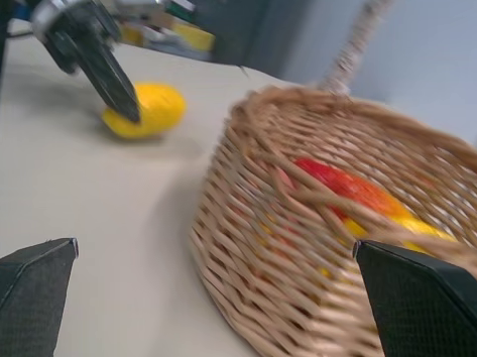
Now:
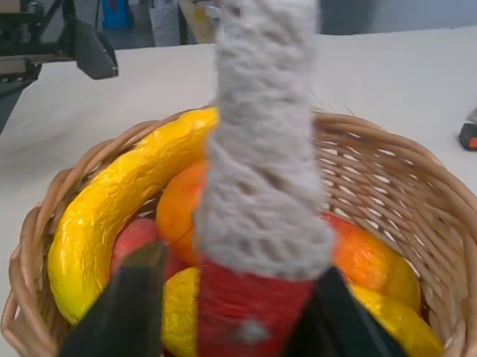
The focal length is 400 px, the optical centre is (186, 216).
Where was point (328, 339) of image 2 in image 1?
on the gripper
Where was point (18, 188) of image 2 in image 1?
[26, 124]
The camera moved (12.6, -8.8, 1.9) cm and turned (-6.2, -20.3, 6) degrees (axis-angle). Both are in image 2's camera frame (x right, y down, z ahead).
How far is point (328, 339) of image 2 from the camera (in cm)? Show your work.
Match in image 1: it moves with the camera, so can't triangulate
Depth by eye ≈ 6.0 cm
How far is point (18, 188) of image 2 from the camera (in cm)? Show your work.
Match in image 1: (26, 124)
Lens distortion: small
With the camera's turn undone = (26, 124) rotated by (6.2, 20.3, -6) degrees = (163, 95)
Parallax in x = 163 - 18 = 145 px
Pixels from centre = 163 - 186 = -23 px
Depth = (focal length × move right - pixels from centre × move ahead) / parallax = (400 × 12.6 - (-23) × 1.9) / 145 = (5040 - (-43.7)) / 145 = 5083.7 / 145 = 35.1 cm
